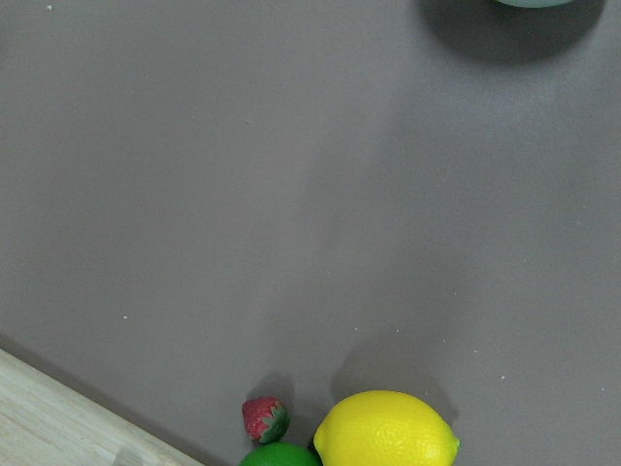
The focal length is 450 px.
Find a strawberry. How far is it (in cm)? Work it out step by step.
Position in the image: (266, 417)
Opposite edges: (244, 424), (288, 414)
Size in pixels = sqrt((288 - 244)^2 + (424 - 414)^2) = 45 px
Real size ≈ 3.2 cm
Distance from the camera = focal length * real size / size in pixels = 450 * 3.2 / 45 = 32.0 cm
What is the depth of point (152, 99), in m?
0.38
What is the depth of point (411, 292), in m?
0.33
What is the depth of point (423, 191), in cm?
33.5
